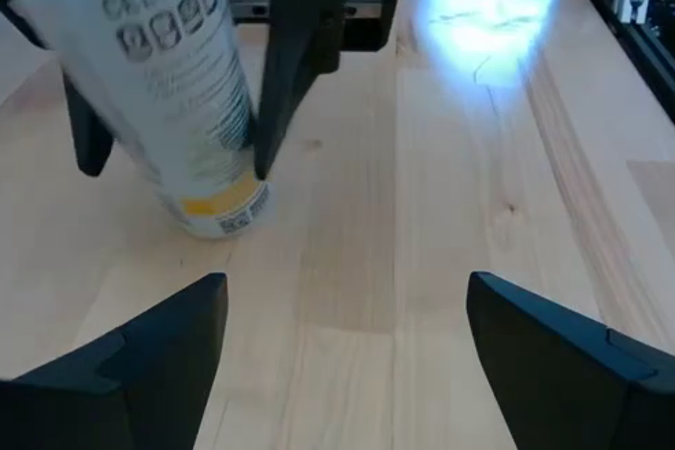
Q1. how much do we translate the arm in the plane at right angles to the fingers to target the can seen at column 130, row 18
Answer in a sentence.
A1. The move is 5.8 cm left and 6.5 cm up.

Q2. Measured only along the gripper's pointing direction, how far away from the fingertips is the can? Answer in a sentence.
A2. It's 3.8 cm.

